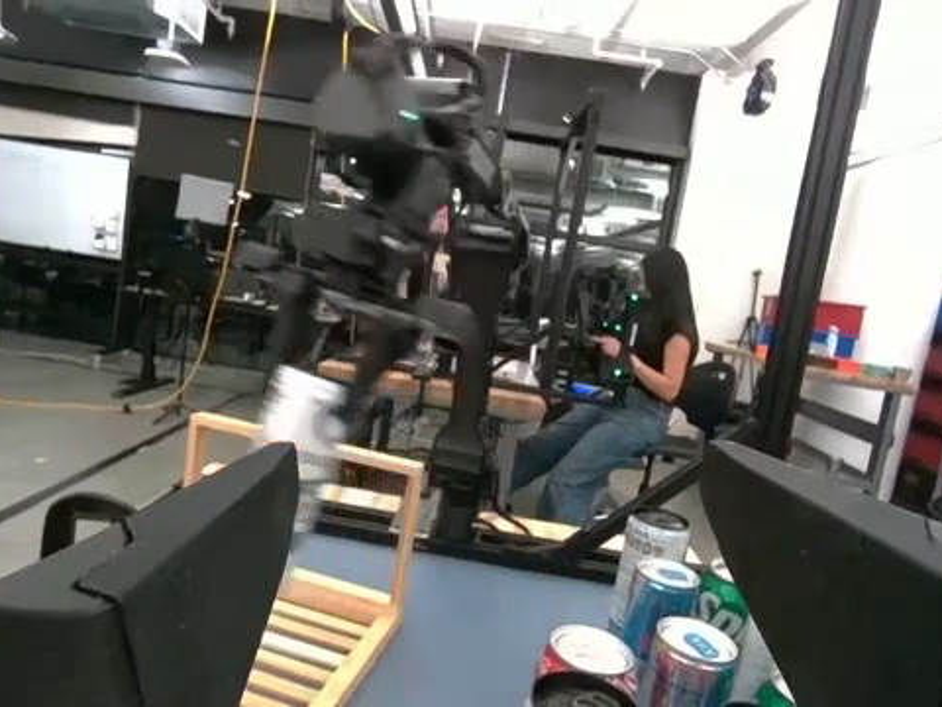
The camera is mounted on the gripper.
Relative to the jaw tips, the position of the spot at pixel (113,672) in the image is lower.
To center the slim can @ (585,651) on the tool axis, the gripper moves 84 mm right and 269 mm down.
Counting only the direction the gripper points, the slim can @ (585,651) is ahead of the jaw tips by 231 mm.
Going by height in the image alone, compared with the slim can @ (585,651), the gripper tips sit higher.
